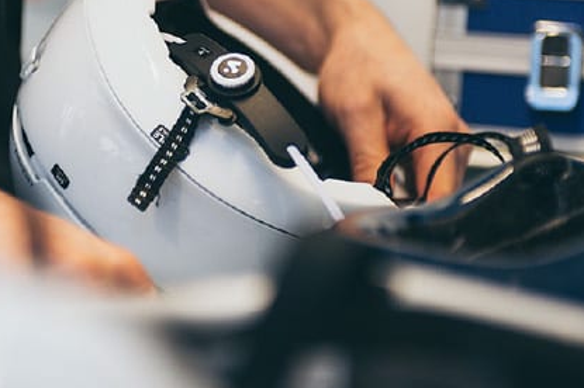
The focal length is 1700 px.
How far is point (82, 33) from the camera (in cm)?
116.4
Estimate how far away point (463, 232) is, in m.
0.926
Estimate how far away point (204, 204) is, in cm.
110.0
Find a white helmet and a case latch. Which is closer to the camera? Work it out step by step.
White helmet: at (135, 113), depth ≈ 111.1 cm
Case latch: at (555, 66), depth ≈ 193.6 cm
Comparison: 111.1 < 193.6
Closer to the camera: white helmet
